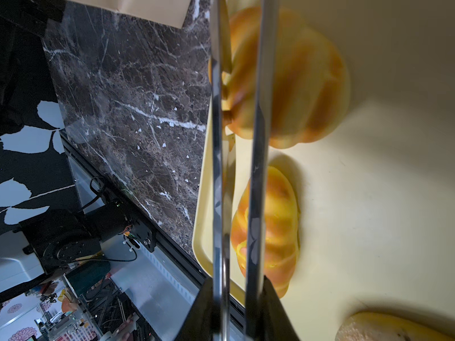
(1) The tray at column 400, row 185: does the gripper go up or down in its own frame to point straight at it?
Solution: Up
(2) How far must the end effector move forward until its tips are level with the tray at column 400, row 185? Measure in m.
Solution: 0.039 meters
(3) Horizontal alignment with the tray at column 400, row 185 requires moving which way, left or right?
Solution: Right
